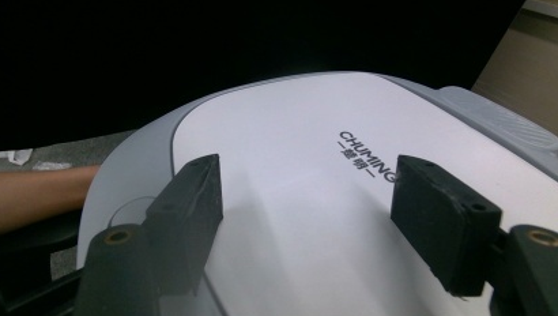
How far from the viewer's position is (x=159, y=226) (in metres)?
0.067

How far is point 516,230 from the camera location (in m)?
0.062

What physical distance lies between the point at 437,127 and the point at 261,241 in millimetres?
118

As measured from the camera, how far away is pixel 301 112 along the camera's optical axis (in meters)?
0.175

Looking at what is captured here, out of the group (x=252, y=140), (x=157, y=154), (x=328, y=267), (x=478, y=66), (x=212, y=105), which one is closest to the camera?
(x=328, y=267)

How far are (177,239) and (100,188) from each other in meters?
0.081

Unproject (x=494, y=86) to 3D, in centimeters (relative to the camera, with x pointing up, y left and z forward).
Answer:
(37.9, -114.3, 154.6)

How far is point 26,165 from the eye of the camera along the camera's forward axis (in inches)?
52.81

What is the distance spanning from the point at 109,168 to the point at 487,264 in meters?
0.145

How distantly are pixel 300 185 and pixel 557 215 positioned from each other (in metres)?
0.103

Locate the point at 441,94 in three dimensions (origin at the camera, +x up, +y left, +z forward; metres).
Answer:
(0.040, -0.101, 0.183)

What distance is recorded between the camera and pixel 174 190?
0.252 feet

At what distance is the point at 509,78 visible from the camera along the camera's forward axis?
146.9 centimetres

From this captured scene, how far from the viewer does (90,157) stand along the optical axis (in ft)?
4.589

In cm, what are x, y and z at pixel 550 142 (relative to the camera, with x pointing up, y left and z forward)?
(0.8, -13.8, 14.8)

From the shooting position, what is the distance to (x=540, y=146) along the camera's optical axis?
0.144 meters

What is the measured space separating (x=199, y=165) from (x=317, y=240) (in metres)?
0.055

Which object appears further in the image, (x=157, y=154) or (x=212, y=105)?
(x=212, y=105)

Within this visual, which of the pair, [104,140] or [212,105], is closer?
[212,105]

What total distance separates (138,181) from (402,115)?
143mm

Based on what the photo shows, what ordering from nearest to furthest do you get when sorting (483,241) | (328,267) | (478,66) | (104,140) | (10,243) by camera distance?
(483,241)
(328,267)
(10,243)
(478,66)
(104,140)

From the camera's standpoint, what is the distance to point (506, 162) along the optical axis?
0.456 feet

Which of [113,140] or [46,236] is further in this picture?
[113,140]
